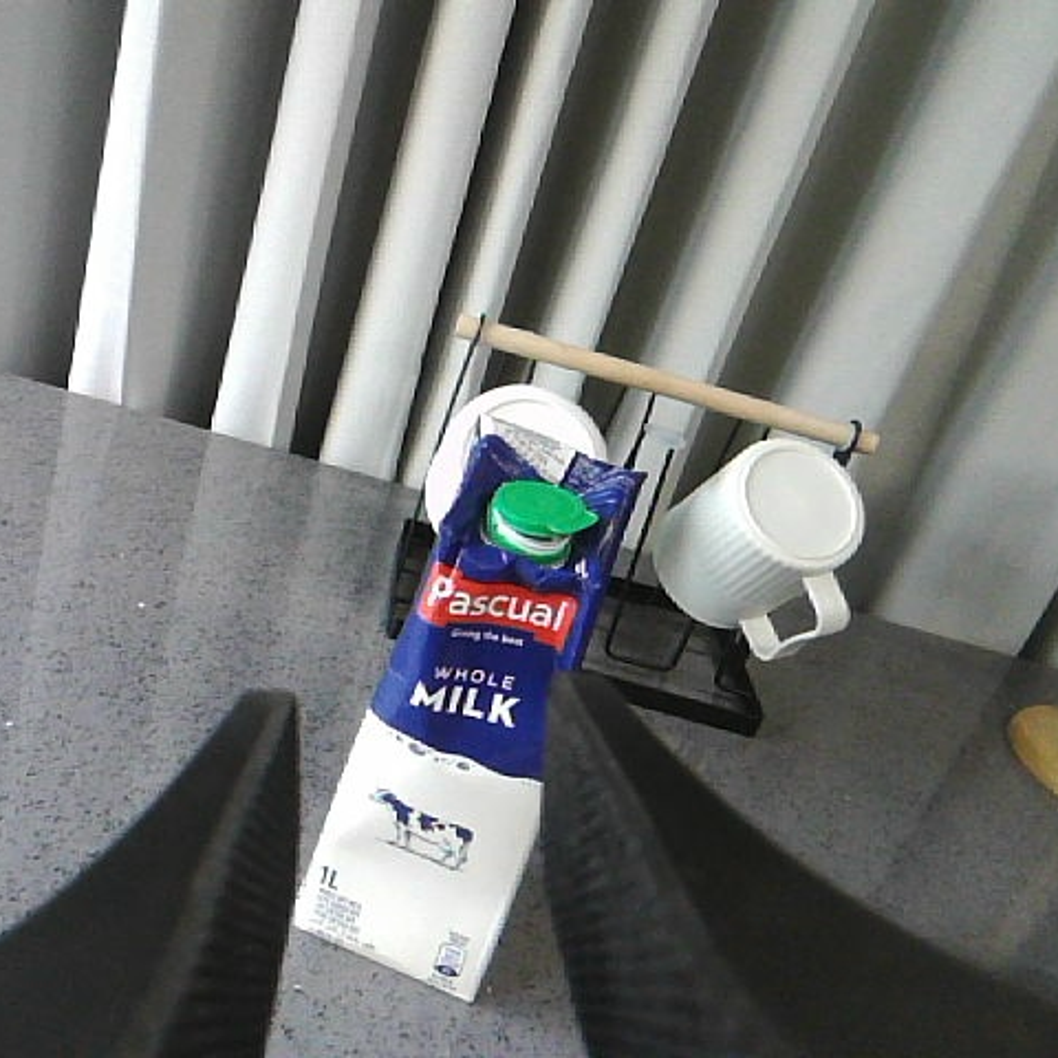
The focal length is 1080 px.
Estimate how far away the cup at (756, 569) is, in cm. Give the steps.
Real span ≈ 11.7 cm
Edges: (697, 618), (857, 487)
Span in pixels = √((857 − 697)² + (618 − 487)²) = 207 px
Depth = focal length × real span / span in pixels = 1080 × 11.7 / 207 = 61.0 cm
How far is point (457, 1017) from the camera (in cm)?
40.5
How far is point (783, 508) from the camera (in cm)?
56.6
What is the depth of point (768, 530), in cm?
56.0
